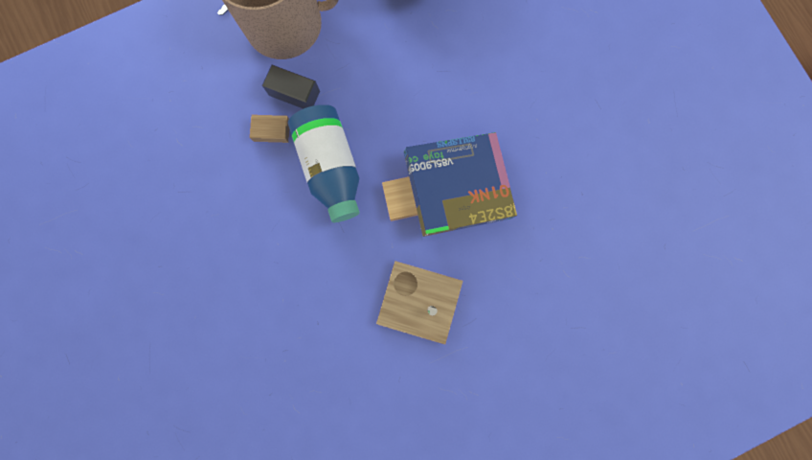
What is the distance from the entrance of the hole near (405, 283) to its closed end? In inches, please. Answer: 0.3 inches
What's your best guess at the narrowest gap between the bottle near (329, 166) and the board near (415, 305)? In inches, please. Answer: 2.4 inches
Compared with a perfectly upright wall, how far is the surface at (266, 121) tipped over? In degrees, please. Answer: 90°
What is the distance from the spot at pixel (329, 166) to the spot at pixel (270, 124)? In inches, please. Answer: 3.9 inches
